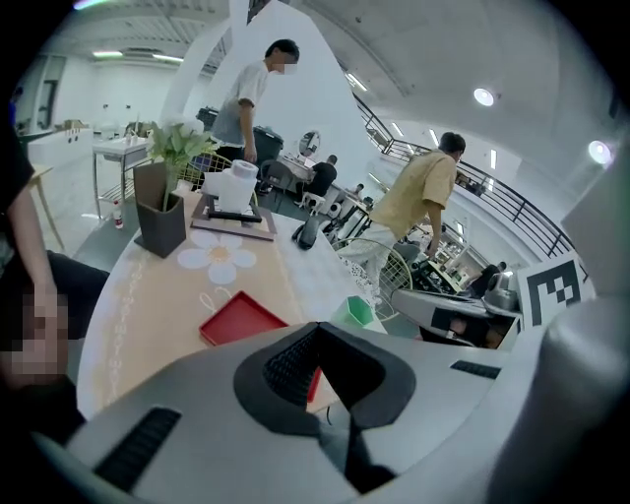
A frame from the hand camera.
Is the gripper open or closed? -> The gripper looks partly open, with a gap between its dark jaws.
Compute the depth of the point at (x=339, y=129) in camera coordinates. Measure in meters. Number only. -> 2.82
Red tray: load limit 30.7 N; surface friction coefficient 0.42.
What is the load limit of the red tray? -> The red tray's load limit is 30.7 N.
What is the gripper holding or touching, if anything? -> Nothing that can be seen
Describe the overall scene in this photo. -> A gripper faces a table with a tan and white surface, holding a red tray, a small green container, a computer mouse and a dark vase of leafy flowers. Two people are standing beyond the table, one in a white shirt and one in a yellowish shirt, and someone else is at the left edge. Behind them is a bright, white indoor space with more desks, people and a railing on an upper level.
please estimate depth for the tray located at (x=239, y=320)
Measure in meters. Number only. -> 0.22
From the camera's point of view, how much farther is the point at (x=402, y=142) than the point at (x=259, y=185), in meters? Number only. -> 1.88
